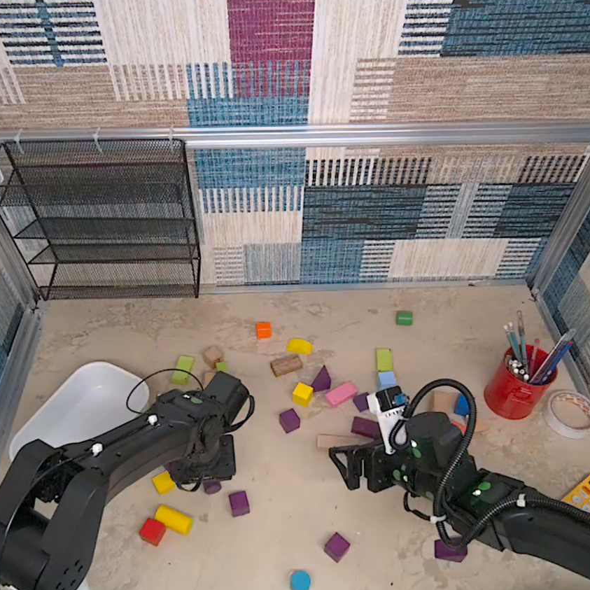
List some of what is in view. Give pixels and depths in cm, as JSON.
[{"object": "purple cube near yellow", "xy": [239, 505], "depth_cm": 89.2}, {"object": "black wire mesh shelf", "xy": [85, 214], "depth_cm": 110.8}, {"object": "tape roll", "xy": [570, 413], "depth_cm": 101.7}, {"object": "pink rectangular block", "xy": [342, 393], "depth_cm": 103.8}, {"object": "dark wood grain block", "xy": [285, 364], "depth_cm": 108.6}, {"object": "purple triangular prism block", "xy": [323, 381], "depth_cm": 104.4}]
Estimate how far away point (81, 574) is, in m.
0.498
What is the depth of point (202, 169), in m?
1.035
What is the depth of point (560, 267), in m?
1.186
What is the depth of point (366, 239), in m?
1.179
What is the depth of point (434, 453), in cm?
66.5
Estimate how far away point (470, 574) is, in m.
0.834
